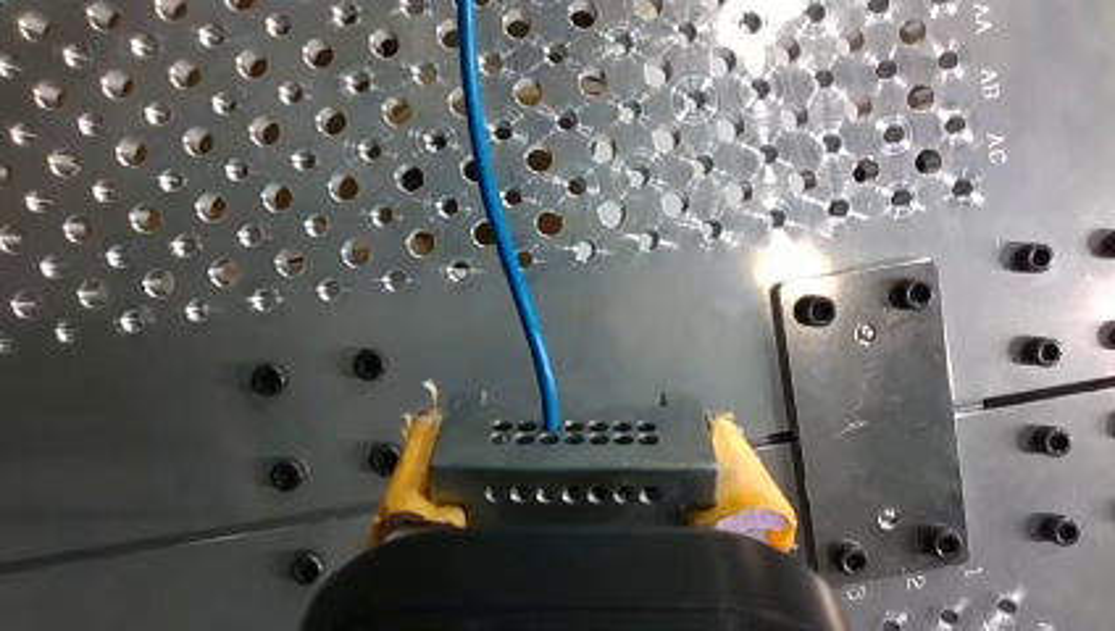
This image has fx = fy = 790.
**What's the dark plate seen at (869, 406)'s width? Reply in plain English.**
Something like 0.053 meters.

**how far is it the dark plate seen at (869, 406) to the perforated counter seen at (198, 159)
Reply in plain English.**
That's roughly 0.220 meters.

**Work out how long the dark plate seen at (869, 406) is. Reply in plain English.**
My estimate is 0.100 meters.

